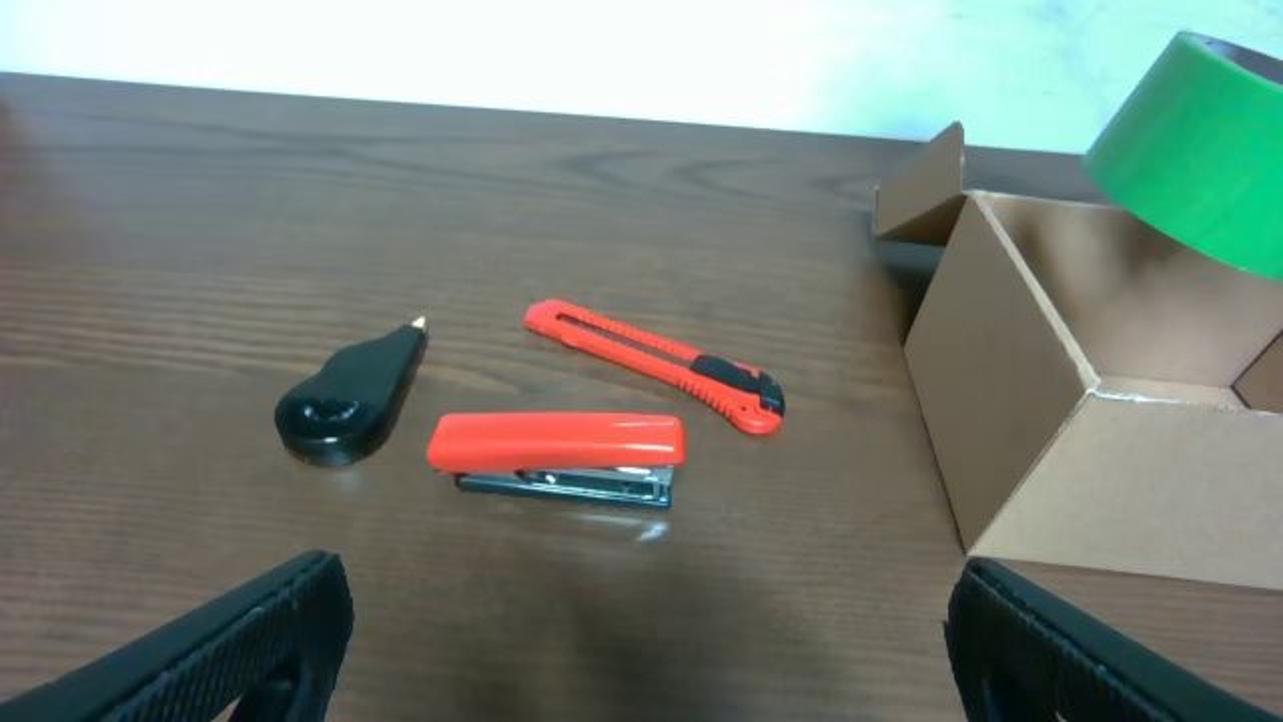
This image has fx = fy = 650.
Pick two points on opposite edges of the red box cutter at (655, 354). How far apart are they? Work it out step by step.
True size ~ 14.3 cm
Endpoints: (544, 301), (782, 415)
Apparent size = sqrt((782 - 544)**2 + (415 - 301)**2) = 264 px
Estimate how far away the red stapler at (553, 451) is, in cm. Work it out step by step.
True size ~ 9.9 cm
Endpoints: (432, 441), (678, 463)
Apparent size = sqrt((678 - 432)**2 + (463 - 441)**2) = 247 px
Depth = focal length * true size / apparent size = 650 * 9.9 / 247 = 26.1 cm
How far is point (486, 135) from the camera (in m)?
0.539
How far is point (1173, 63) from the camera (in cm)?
23.2
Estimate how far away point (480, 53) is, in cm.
55.6
